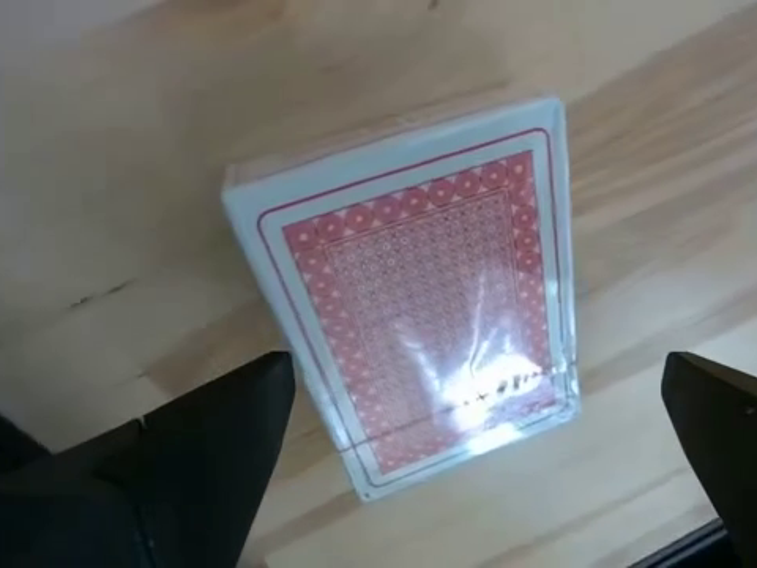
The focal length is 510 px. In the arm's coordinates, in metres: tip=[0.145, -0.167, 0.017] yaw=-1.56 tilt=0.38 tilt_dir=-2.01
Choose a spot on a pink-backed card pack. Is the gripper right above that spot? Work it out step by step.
Pink-backed card pack: at (404, 235)
Spot straight below the gripper: (444, 318)
Error right in the picture ≈ -0.010 m
Error up in the picture ≈ 0.024 m
Picture right, in the arm's axes = (cos(yaw), sin(yaw)) = (cos(-1.56), sin(-1.56)) = (0.011, -1.000)
Picture up, in the arm's axes = (-sin(yaw), cos(yaw)) = (1.000, 0.011)
Move = error right × picture right + error up × picture up = -0.010 × (0.011, -1.000) + 0.024 × (1.000, 0.011) = (0.024, 0.010) m
Goal = tip + move = (0.145, -0.167) + (0.024, 0.010) = (0.169, -0.157) m
Distance to move = √(0.024² + 0.010²) = 0.026 m
Lined up (within 0.02 m)? 0.026 ≥ 0.02, so no
